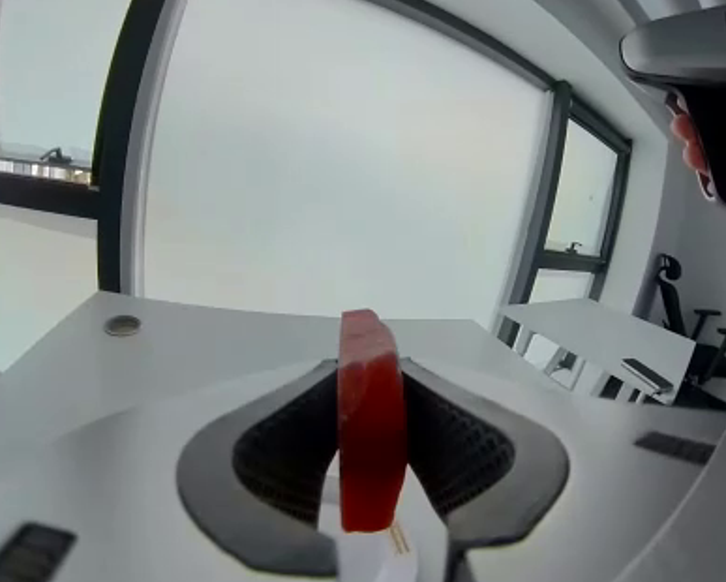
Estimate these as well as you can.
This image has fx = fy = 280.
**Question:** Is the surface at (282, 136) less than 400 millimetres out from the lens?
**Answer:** no

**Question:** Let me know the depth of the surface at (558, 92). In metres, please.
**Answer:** approximately 0.936 metres

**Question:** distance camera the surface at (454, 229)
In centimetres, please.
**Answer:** approximately 109.8 centimetres

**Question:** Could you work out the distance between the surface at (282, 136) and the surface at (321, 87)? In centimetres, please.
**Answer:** approximately 19.9 centimetres

